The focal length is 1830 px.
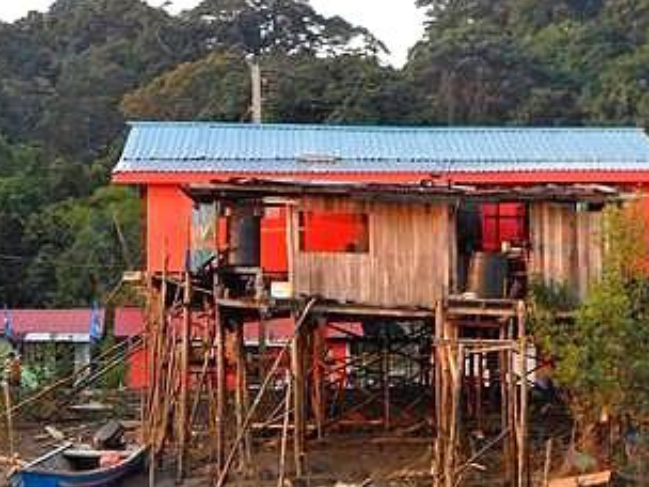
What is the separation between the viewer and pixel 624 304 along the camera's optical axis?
26469mm

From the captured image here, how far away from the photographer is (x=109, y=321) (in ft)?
119

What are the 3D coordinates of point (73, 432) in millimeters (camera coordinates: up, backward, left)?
(-3320, -32301, 4407)

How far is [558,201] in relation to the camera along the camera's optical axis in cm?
2873

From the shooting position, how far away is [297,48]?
6535 centimetres

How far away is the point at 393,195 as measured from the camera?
91.6 feet

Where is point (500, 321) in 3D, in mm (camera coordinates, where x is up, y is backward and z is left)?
(-1217, -28592, -2752)

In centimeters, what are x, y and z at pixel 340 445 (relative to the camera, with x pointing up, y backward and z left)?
(-335, -3048, -27)

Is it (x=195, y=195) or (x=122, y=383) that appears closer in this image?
(x=195, y=195)

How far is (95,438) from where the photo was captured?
30273 mm

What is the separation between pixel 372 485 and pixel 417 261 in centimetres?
354

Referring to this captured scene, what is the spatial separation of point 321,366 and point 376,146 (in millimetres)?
5301

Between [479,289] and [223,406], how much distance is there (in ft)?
14.3

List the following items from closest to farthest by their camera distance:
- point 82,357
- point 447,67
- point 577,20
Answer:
point 82,357, point 447,67, point 577,20

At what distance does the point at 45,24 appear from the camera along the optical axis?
232ft

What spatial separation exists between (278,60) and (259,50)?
6622mm

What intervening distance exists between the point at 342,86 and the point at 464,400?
62.2 ft

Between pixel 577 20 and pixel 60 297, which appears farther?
pixel 577 20

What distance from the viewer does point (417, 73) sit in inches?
2330

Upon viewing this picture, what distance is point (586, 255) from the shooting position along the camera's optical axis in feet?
94.5

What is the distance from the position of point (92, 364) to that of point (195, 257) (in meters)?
3.24

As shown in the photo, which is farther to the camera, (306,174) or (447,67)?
(447,67)

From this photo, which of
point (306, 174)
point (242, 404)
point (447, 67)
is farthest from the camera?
point (447, 67)
